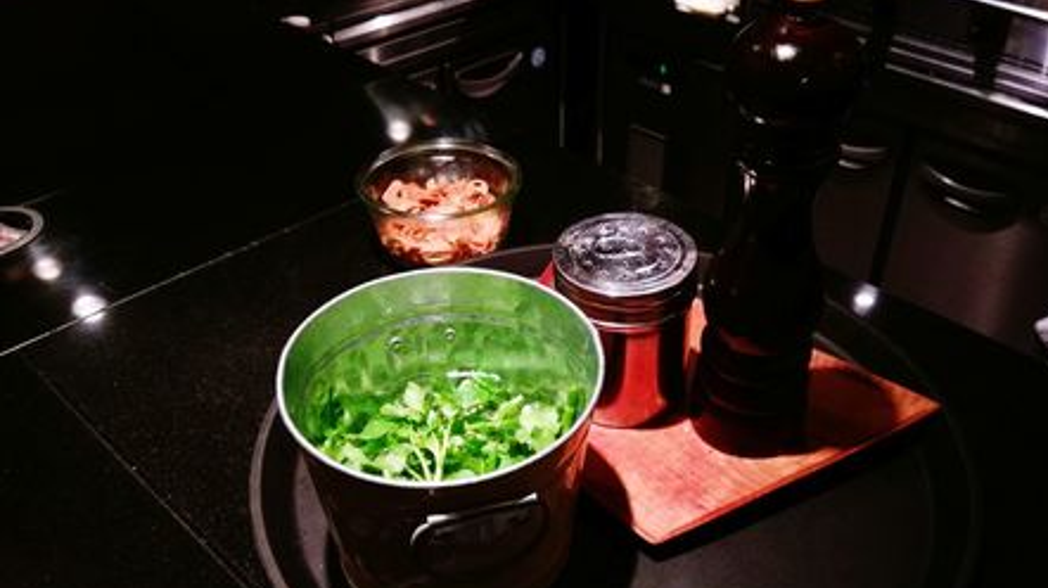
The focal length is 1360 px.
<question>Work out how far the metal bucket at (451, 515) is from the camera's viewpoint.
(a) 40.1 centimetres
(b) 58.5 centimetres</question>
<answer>b</answer>
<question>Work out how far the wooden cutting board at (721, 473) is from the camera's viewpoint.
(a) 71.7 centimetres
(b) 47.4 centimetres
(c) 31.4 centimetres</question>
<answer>a</answer>
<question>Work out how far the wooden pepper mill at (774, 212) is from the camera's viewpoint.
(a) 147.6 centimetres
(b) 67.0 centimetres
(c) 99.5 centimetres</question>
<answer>b</answer>
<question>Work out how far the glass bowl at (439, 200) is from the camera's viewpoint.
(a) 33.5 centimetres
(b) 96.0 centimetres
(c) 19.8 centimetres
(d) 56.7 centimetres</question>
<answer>b</answer>
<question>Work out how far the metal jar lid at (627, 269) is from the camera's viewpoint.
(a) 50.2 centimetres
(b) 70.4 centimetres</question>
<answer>b</answer>
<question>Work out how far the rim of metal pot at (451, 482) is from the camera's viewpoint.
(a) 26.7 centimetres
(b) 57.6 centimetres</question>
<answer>b</answer>
